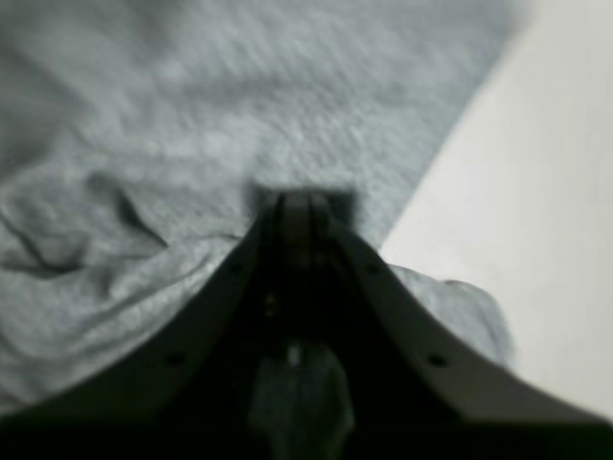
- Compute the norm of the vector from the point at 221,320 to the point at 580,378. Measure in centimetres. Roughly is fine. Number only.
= 17
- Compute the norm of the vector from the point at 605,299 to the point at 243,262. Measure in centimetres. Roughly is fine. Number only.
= 15
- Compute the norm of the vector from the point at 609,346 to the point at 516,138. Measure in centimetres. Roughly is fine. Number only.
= 11
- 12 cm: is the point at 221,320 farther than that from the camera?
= No
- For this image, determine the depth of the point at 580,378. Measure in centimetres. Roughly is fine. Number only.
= 15
